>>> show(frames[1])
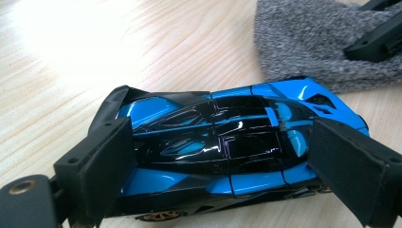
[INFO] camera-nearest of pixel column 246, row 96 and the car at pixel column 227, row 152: The car at pixel column 227, row 152.
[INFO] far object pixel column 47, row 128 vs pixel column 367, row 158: Pixel column 47, row 128.
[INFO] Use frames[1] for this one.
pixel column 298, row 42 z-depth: 15 cm.
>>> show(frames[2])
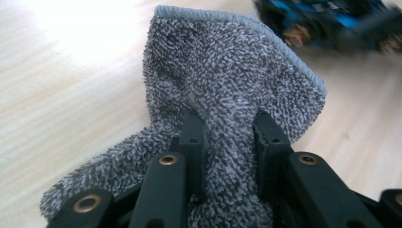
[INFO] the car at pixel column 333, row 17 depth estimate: 16 cm.
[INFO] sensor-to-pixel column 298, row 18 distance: 17 cm.
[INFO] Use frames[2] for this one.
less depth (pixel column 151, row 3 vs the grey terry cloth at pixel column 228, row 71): The grey terry cloth at pixel column 228, row 71.
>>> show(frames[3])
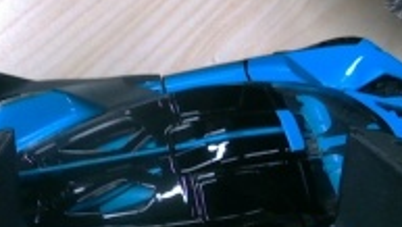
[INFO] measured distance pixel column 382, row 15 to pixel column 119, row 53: 10 cm.
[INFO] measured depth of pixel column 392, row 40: 18 cm.
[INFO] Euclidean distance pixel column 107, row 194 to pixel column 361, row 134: 5 cm.
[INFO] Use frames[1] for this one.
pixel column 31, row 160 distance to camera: 13 cm.
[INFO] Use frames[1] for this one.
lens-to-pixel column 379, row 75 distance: 14 cm.
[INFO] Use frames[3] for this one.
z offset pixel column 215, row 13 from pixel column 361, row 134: 9 cm.
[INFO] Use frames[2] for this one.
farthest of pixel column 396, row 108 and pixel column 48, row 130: Pixel column 396, row 108.
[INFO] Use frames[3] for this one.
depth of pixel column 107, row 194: 9 cm.
